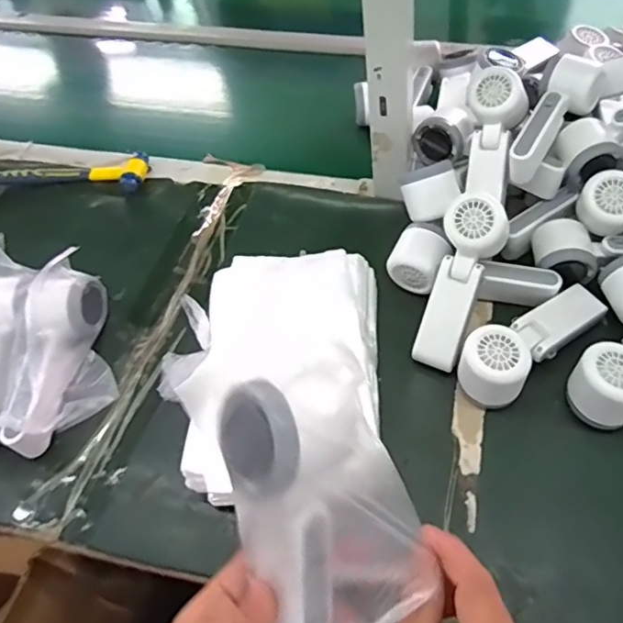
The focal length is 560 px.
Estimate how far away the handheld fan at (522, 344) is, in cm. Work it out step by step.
Opposite edges: (465, 394), (582, 286)
Actual size ~ 14.8 cm
Size in the image = sqrt((582 - 465)**2 + (394 - 286)**2) = 159 px
Distance = focal length * actual size / size in the image = 560 * 14.8 / 159 = 52.1 cm
